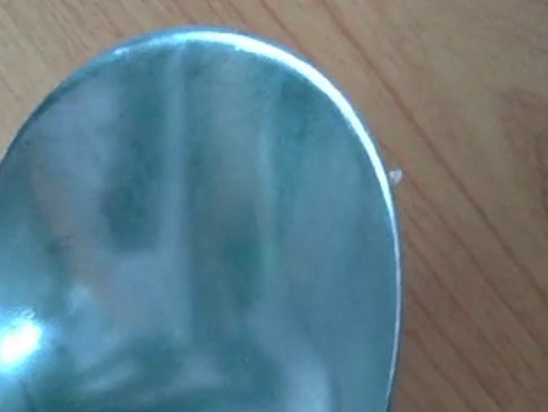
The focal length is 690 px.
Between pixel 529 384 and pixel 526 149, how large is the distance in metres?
0.043

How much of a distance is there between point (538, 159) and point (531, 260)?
0.018 meters

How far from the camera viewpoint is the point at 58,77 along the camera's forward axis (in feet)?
0.542

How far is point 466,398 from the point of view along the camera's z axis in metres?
0.121

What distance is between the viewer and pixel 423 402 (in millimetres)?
124

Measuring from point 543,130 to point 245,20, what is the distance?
64mm

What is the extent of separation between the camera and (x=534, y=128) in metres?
0.121

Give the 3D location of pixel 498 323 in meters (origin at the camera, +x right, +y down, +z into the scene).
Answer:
(0.041, 0.021, 0.120)

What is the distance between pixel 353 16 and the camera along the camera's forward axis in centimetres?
13.7

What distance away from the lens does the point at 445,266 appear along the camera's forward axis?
0.410ft

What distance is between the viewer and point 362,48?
0.446 ft

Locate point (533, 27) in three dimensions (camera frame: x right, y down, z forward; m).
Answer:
(0.047, -0.032, 0.123)

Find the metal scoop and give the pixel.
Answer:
(177, 271)

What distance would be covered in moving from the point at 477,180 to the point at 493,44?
0.082 feet

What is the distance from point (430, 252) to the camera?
0.126 metres
